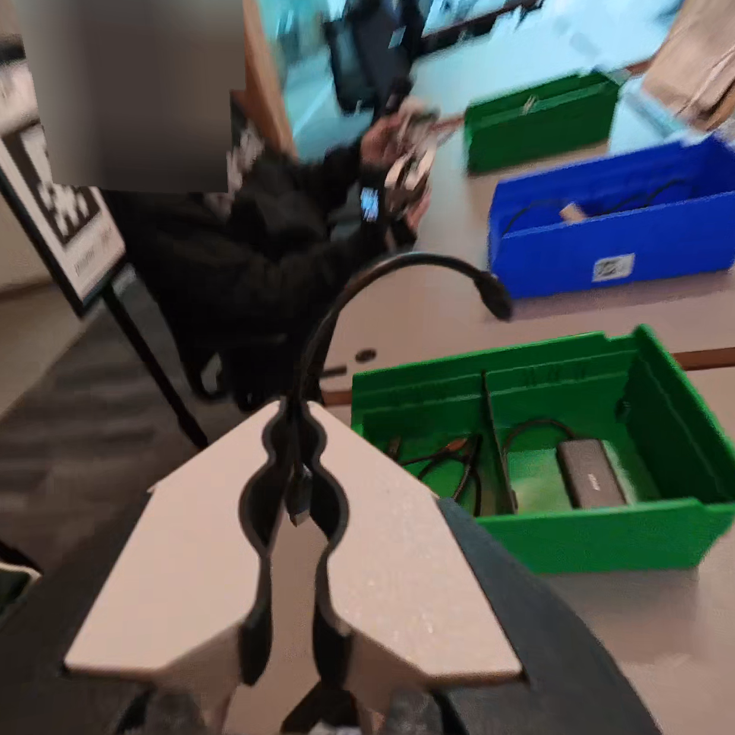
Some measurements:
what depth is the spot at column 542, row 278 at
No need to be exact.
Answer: 74 cm
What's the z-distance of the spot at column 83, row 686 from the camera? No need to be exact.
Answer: 5 cm
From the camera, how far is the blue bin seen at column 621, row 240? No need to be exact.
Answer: 69 cm
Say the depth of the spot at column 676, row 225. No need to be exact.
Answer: 67 cm
